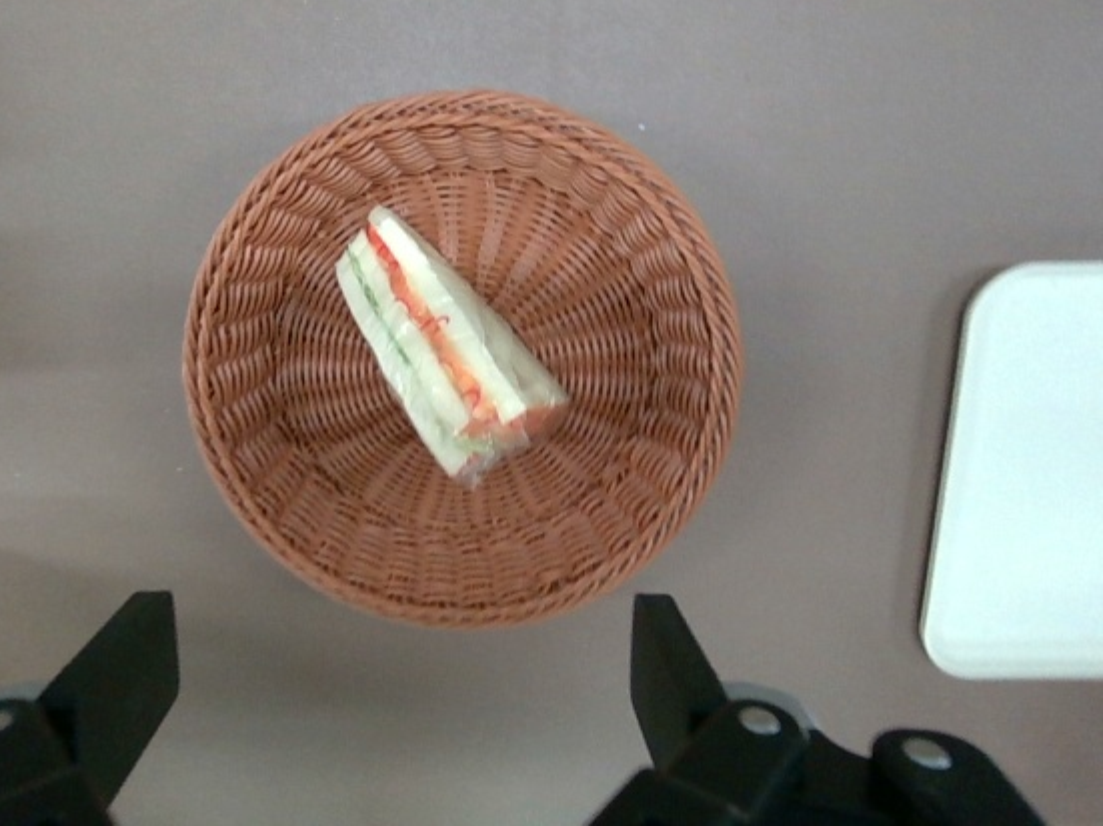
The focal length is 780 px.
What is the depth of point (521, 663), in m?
0.51
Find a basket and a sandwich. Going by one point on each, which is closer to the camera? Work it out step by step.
Basket: pixel (253, 369), depth ≈ 44.1 cm
Sandwich: pixel (447, 347), depth ≈ 35.4 cm
Comparison: 35.4 < 44.1
Closer: sandwich
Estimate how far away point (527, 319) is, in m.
0.43
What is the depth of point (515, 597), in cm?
44.4
